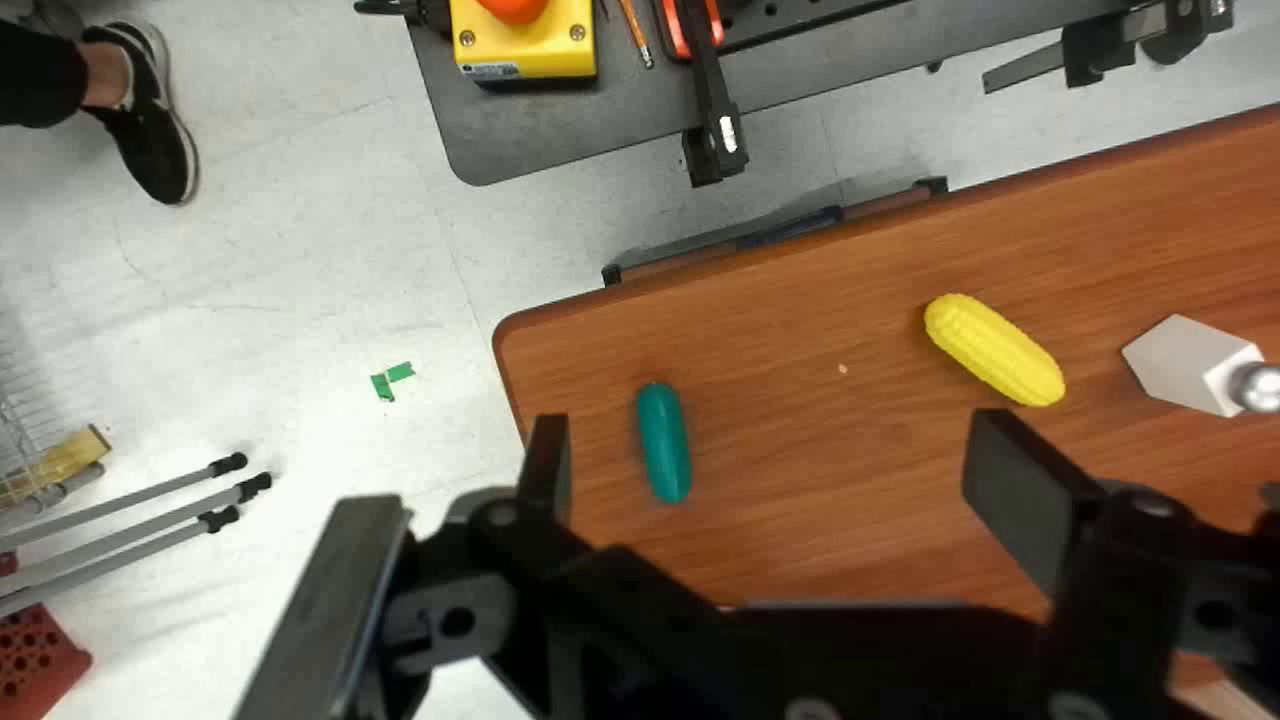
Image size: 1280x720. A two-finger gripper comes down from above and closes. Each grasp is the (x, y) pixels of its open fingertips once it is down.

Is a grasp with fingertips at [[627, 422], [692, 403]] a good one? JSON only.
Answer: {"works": true}

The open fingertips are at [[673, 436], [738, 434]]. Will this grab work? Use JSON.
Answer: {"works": false, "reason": "finger_hits_object"}

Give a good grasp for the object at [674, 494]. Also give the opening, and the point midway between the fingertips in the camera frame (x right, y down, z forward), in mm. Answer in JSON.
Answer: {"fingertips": [[625, 442], [702, 428]], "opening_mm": 46, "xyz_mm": [12, 43, 433]}

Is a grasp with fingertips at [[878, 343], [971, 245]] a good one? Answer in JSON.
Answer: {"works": false, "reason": "slips"}

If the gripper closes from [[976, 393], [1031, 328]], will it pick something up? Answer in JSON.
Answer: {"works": true}

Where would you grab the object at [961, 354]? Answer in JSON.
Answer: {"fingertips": [[952, 382], [1014, 307]]}

